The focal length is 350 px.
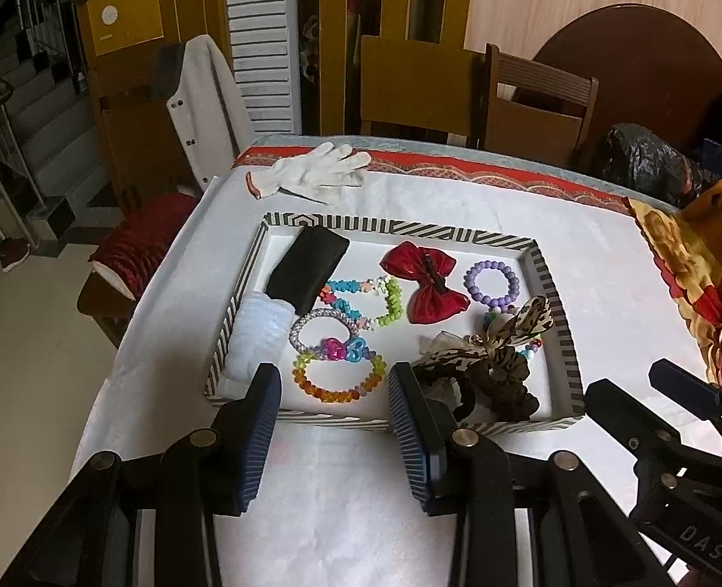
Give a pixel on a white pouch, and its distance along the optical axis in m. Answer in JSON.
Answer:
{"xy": [260, 331], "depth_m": 0.288}

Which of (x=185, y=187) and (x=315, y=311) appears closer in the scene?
(x=315, y=311)

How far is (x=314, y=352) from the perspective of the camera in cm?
31.5

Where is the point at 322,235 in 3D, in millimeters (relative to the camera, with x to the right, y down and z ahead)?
(-41, -63, 375)

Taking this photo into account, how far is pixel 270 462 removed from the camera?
24.9 cm

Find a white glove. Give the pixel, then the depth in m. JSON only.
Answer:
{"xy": [316, 174], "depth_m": 0.489}

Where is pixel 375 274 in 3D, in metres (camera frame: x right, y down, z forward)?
(0.017, -0.021, 0.382)

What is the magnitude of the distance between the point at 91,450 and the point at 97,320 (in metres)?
0.75

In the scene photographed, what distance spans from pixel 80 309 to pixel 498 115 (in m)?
1.28

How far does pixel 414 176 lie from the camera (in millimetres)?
520

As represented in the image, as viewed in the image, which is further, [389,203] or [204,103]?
[204,103]

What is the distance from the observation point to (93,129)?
5.605 feet

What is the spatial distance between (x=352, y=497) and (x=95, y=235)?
195.9cm

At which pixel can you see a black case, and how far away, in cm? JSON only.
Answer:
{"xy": [309, 269], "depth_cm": 34.3}

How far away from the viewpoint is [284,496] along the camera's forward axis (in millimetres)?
233

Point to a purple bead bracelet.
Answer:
(492, 279)

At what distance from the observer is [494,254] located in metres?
0.41

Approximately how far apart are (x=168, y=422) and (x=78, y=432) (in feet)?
3.58

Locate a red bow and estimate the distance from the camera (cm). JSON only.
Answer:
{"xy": [424, 281], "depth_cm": 36.7}

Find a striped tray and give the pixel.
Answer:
(539, 248)

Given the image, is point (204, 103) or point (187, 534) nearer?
point (187, 534)

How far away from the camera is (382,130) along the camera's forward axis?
1.00m

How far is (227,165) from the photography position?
2.964ft
